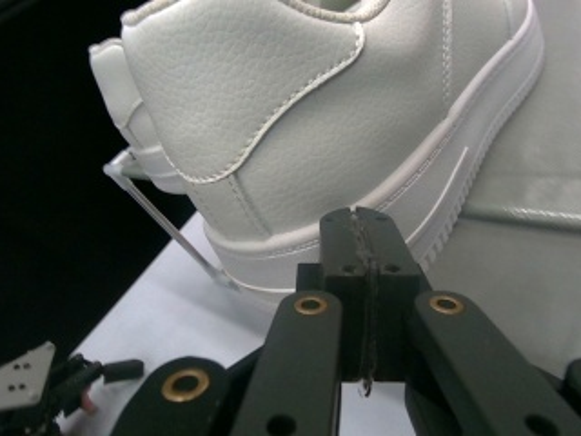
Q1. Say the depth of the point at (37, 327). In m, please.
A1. ~1.192 metres

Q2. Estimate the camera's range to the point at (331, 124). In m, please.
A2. ~0.151 metres

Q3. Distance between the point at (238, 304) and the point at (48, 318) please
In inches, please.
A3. ~39.8 inches

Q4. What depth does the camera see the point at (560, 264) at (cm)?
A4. ~30.4 centimetres

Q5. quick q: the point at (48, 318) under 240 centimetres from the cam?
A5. yes

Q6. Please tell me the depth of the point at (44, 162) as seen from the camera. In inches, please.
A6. ~44.6 inches

